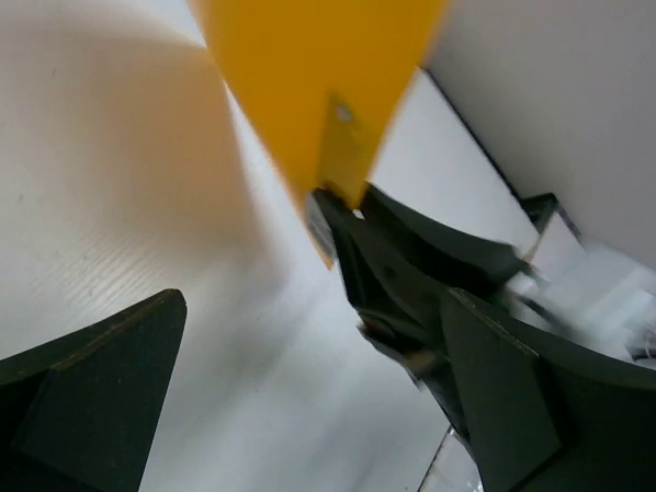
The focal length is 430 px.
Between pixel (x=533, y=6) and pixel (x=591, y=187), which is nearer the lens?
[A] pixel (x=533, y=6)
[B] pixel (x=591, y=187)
[A]
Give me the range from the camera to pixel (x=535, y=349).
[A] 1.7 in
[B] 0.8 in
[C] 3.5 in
[C]
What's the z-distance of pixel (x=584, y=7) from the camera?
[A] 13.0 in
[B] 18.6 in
[B]
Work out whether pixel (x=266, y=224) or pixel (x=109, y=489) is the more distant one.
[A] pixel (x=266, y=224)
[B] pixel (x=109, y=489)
[A]
